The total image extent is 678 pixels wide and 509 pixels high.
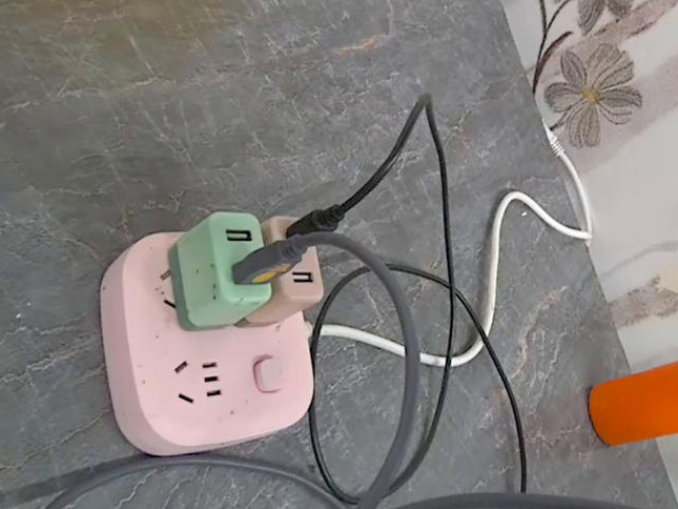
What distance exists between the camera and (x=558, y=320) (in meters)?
0.62

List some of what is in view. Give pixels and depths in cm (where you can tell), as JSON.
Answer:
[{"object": "green charger", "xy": [220, 271], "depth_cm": 31.4}, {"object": "pink power strip", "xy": [208, 382], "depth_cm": 34.4}, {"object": "grey cable", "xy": [409, 358]}]

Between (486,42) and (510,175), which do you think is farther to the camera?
(486,42)

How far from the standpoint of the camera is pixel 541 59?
80.0 centimetres

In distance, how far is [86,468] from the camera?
32.7 centimetres

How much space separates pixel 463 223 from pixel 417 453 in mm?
195

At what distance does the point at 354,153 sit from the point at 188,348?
22.1 centimetres

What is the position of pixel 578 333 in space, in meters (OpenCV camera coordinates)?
(0.225, 0.069, 0.635)

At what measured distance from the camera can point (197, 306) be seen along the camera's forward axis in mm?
325

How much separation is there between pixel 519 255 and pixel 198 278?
36.6 centimetres

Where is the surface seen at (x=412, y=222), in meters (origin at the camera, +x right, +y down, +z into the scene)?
(0.059, -0.022, 0.529)

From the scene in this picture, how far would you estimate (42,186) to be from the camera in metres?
0.36

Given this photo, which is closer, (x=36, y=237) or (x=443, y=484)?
(x=36, y=237)

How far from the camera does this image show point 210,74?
1.476 feet

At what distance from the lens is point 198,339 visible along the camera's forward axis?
1.139 ft

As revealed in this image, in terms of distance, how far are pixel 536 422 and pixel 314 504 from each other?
230mm

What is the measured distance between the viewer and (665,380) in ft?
1.83

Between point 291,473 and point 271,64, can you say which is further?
point 271,64
